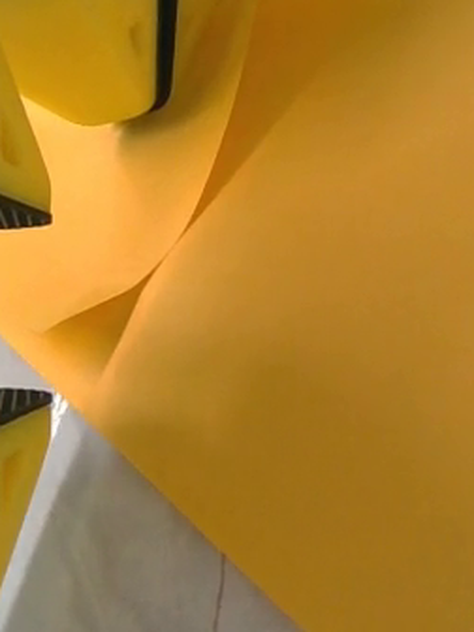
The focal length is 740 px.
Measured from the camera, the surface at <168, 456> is 4 in away.
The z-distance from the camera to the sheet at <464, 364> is 3 in.
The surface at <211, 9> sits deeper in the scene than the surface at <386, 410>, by 2 in.
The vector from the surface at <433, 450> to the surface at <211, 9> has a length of 4 in.
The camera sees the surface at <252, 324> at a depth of 4 in.
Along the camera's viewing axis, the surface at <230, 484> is 3 in out.
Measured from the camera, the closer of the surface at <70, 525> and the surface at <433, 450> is the surface at <433, 450>.
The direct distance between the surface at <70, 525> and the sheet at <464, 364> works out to 2 in.
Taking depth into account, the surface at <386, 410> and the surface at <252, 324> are 1 in apart.
